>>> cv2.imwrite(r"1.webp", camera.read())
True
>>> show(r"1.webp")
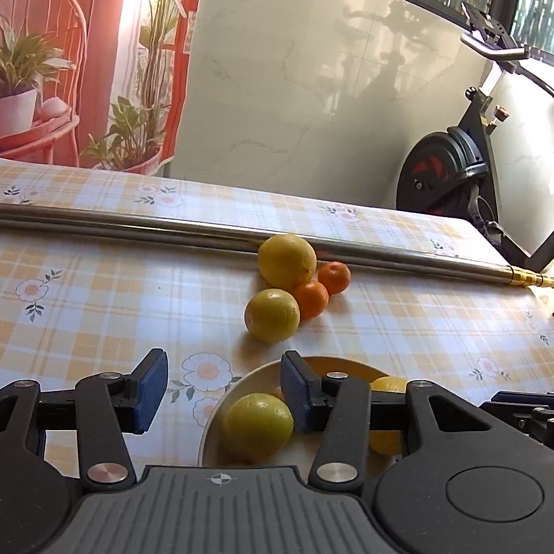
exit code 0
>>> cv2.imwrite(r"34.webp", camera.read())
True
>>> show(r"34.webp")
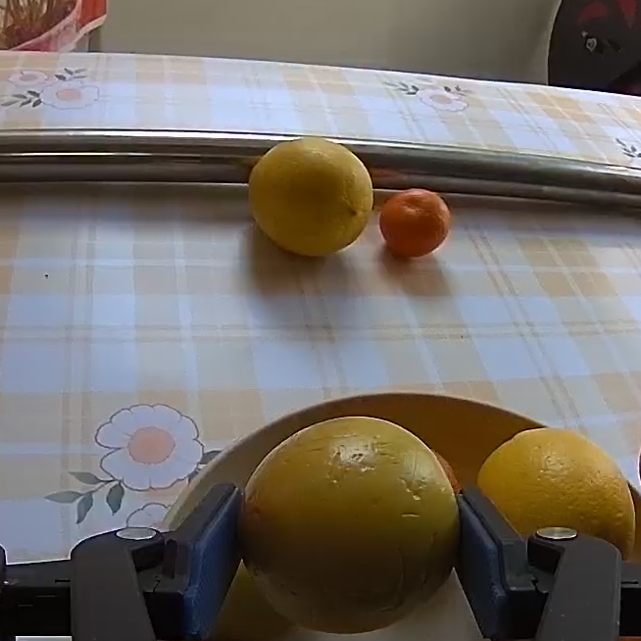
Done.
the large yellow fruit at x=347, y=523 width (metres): 0.04
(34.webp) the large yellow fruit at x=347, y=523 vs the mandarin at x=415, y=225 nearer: large yellow fruit
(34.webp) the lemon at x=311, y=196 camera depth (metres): 0.33
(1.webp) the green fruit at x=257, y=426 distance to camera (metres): 0.22
